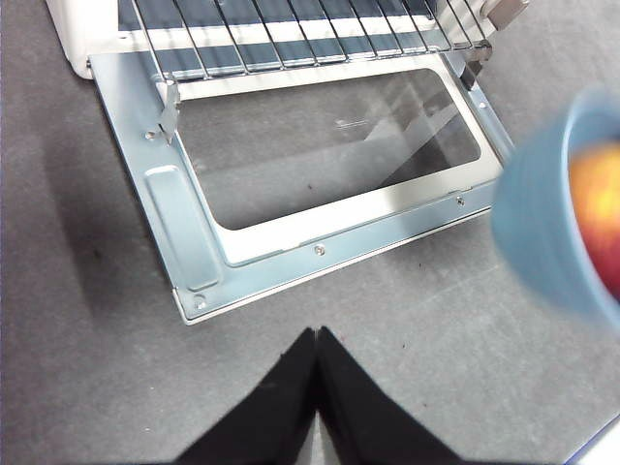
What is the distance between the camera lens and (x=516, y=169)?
0.24 m

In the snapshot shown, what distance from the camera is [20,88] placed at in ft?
0.90

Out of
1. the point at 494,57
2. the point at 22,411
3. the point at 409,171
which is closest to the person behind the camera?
the point at 22,411

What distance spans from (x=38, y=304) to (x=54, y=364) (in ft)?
0.11

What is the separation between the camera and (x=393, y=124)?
0.39 m

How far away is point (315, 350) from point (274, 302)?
0.18 m

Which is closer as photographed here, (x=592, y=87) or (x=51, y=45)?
(x=51, y=45)

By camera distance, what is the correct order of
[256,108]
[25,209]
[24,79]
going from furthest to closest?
[256,108] → [24,79] → [25,209]

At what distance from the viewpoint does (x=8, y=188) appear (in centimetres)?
25.0

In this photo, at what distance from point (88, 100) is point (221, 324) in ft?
0.56

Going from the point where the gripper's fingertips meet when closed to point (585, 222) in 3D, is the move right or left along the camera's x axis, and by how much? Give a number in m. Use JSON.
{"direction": "right", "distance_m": 0.136}

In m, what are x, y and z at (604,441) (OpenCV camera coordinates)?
(0.226, 0.164, 0.345)

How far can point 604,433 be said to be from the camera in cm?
34.7

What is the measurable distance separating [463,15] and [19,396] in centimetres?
41.6

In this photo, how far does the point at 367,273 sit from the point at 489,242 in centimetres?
12.7

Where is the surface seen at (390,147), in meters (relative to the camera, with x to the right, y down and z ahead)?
(0.063, -0.073, 0.374)

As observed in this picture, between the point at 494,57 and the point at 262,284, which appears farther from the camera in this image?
the point at 494,57

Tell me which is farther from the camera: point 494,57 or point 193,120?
point 494,57

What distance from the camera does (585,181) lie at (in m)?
0.23

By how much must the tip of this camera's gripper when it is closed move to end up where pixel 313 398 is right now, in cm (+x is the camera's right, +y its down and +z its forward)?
(-0.2, 1.0, -1.8)

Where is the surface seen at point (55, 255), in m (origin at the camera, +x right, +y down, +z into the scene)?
(-0.146, 0.012, 0.247)

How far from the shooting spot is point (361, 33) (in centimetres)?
34.3

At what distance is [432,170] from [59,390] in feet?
1.02

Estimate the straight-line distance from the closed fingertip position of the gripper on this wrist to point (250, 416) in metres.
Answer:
0.05

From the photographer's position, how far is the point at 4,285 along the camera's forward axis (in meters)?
0.23

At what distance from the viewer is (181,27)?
262mm

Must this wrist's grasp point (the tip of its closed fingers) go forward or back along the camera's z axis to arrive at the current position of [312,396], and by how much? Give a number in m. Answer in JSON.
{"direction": "back", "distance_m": 0.019}
